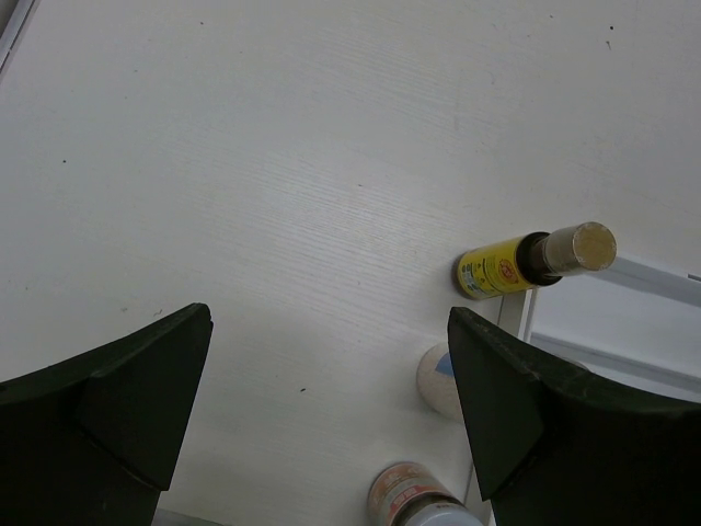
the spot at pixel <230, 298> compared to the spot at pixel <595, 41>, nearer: The spot at pixel <230, 298>.
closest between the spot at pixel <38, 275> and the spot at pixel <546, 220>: The spot at pixel <38, 275>.
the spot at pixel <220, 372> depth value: 340 mm.
